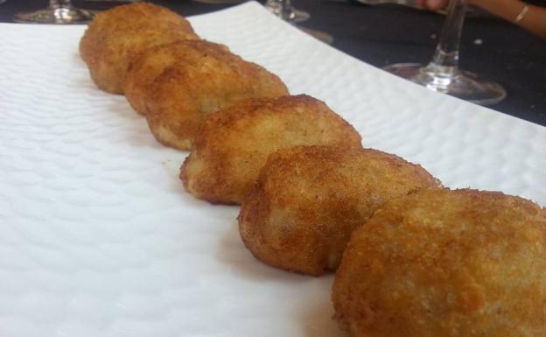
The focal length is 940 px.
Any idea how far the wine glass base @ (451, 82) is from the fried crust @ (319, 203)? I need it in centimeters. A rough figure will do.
22
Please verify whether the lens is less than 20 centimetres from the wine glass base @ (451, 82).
No.
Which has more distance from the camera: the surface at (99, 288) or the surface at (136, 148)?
surface at (136, 148)
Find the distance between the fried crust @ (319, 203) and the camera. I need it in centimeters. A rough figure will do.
32
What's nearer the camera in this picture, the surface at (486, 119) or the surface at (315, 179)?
surface at (315, 179)
